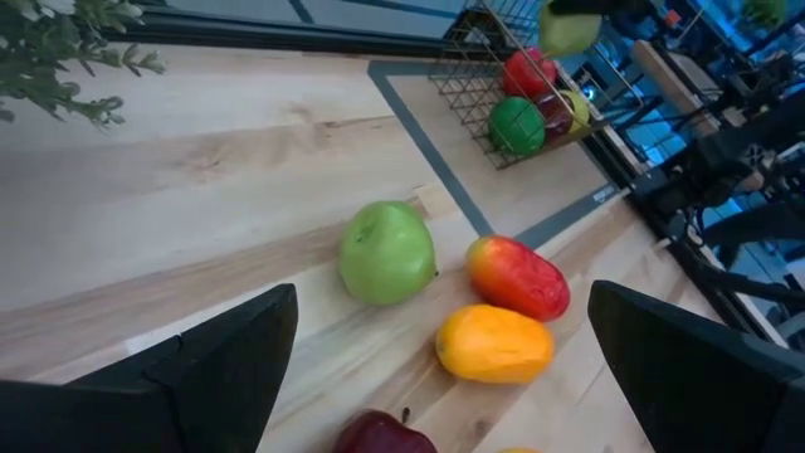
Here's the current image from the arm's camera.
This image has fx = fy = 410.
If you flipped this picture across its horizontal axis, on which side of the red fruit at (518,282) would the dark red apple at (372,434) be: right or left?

left

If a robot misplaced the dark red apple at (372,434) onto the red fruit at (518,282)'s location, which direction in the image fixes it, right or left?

left

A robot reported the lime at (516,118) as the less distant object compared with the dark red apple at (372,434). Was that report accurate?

no

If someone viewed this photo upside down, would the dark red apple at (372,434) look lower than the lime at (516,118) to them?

no

